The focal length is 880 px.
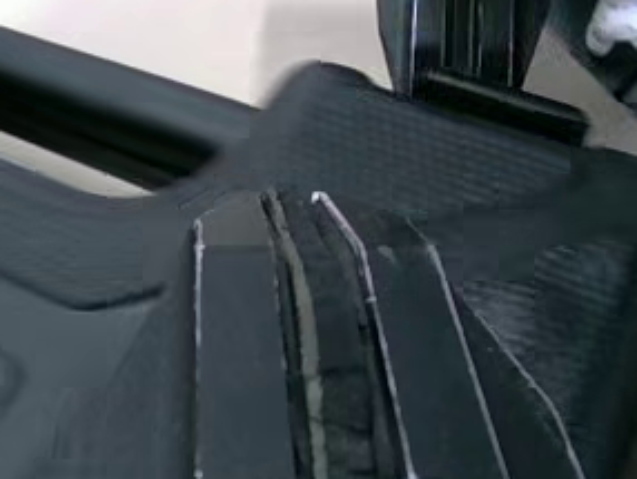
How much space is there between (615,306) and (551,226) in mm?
15

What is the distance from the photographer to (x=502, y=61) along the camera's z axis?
169mm

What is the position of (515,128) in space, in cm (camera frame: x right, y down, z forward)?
(3.4, -2.0, 15.8)

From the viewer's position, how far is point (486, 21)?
0.170 m

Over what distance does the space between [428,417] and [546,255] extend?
0.072m

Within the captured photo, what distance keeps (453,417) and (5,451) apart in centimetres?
7.7

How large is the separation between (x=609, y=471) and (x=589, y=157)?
0.050 m

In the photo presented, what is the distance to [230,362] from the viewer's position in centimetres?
6.3

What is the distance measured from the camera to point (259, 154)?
0.502 feet

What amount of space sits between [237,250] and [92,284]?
0.198 feet

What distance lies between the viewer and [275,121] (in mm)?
160

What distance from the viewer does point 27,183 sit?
14.6 centimetres

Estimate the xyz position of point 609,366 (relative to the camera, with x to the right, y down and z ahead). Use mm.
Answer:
(39, 17, 120)

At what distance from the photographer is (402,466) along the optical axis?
58mm

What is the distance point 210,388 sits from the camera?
6.1 centimetres

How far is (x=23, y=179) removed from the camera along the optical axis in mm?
147

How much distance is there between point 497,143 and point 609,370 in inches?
1.63

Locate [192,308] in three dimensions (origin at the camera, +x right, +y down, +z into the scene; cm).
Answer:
(-1.0, 0.5, 6.9)
